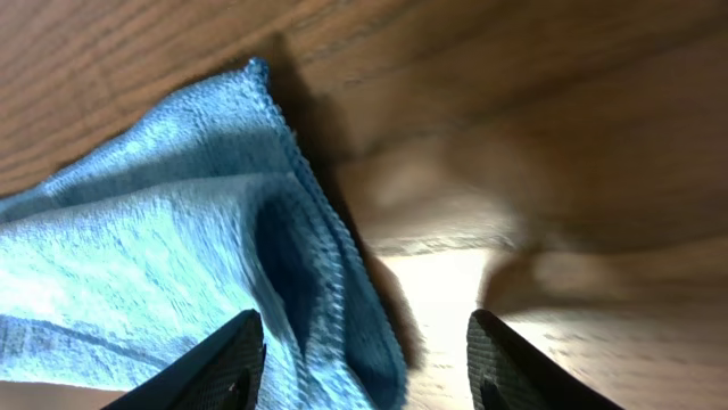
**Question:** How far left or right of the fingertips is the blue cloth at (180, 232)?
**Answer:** Left 5.3 centimetres

